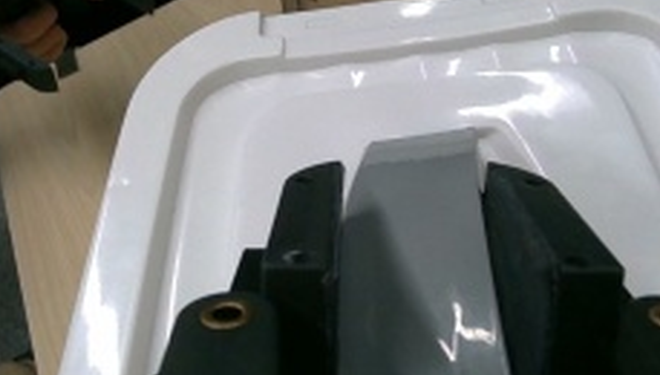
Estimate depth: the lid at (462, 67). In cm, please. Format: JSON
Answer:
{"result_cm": 16.5}
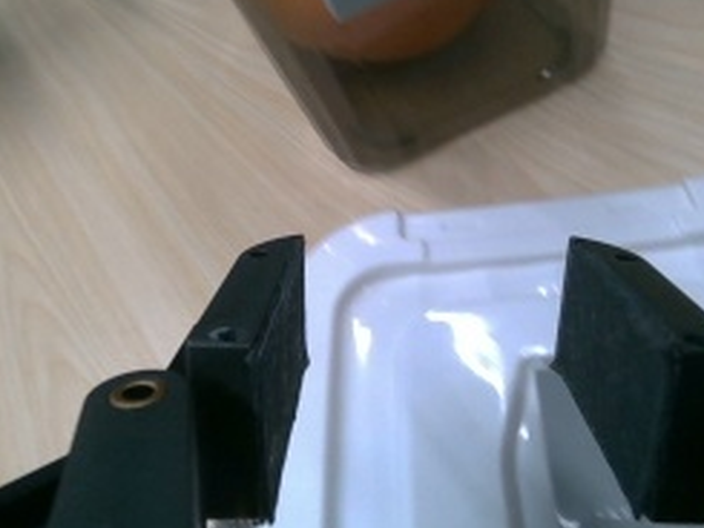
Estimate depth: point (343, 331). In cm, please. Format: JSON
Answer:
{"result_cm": 18.5}
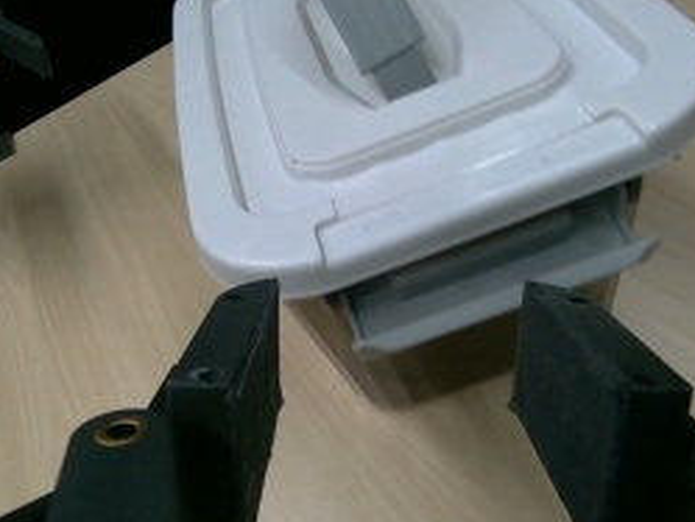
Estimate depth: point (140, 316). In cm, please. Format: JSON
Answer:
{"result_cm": 36.8}
